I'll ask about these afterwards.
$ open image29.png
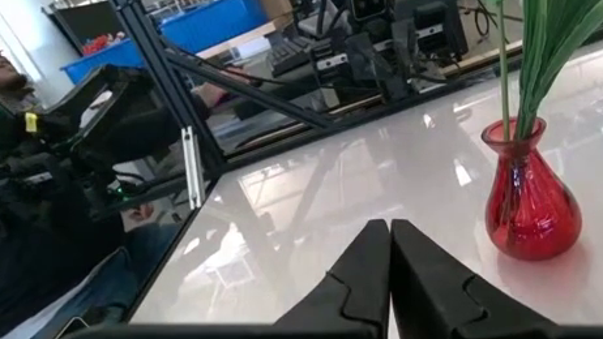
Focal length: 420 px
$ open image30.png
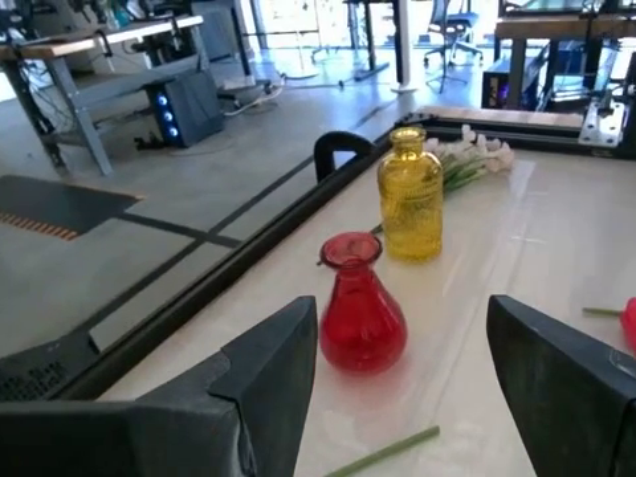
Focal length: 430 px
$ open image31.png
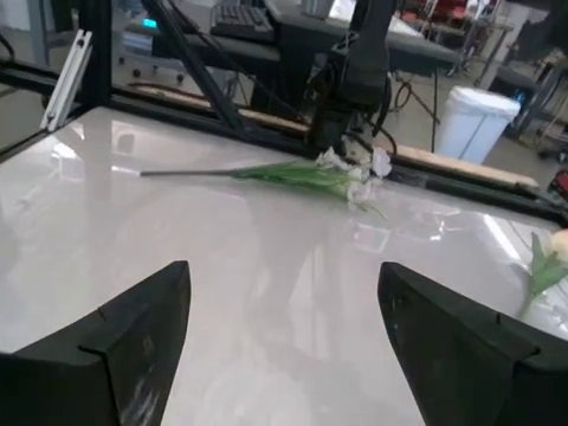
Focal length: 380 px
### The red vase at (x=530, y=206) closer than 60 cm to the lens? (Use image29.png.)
Yep.

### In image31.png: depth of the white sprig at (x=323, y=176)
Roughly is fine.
As far as I can tell, the white sprig at (x=323, y=176) is 49 cm from the camera.

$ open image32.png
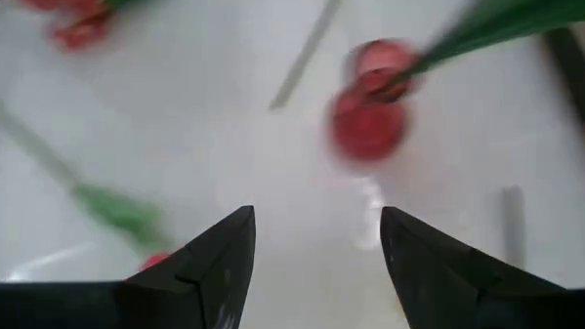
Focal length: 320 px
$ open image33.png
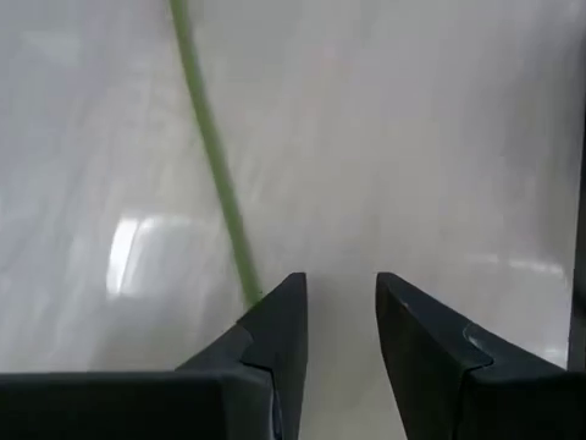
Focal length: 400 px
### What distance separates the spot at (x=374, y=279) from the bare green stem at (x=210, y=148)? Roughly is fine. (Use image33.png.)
Between the spot at (x=374, y=279) and the bare green stem at (x=210, y=148), the distance is 7 cm.

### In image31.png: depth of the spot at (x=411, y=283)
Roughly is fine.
From where the picture was taken, the spot at (x=411, y=283) is about 9 cm away.

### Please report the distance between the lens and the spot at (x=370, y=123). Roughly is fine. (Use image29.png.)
The estimated depth of the spot at (x=370, y=123) from the camera is 72 cm.

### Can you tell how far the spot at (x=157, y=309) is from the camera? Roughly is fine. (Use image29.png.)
The range from the camera to the spot at (x=157, y=309) is 48 cm.

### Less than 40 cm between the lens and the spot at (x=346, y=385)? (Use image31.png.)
Yep.

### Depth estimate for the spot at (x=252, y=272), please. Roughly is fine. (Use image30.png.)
In camera coordinates, the spot at (x=252, y=272) has a depth of 47 cm.

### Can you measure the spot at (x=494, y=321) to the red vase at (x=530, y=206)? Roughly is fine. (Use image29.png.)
The estimated distance from the red vase at (x=530, y=206) to the spot at (x=494, y=321) is 27 cm.

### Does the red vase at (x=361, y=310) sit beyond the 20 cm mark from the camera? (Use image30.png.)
Yep.

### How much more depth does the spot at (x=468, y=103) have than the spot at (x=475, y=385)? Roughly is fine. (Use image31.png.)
With the spot at (x=475, y=385) set to zero depth, the spot at (x=468, y=103) sits at 258 cm.

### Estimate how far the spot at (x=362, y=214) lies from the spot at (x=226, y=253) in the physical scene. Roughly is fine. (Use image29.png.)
Measured point to point, the spot at (x=226, y=253) and the spot at (x=362, y=214) are 17 cm apart.

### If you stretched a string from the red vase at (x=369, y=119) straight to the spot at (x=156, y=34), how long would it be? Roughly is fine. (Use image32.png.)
The segment joining the red vase at (x=369, y=119) and the spot at (x=156, y=34) has a length of 25 cm.

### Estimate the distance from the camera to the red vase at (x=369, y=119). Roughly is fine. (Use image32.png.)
The camera sees the red vase at (x=369, y=119) at a depth of 29 cm.

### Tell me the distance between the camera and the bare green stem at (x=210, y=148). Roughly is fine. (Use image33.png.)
Relative to the camera, the bare green stem at (x=210, y=148) sits at a depth of 13 cm.

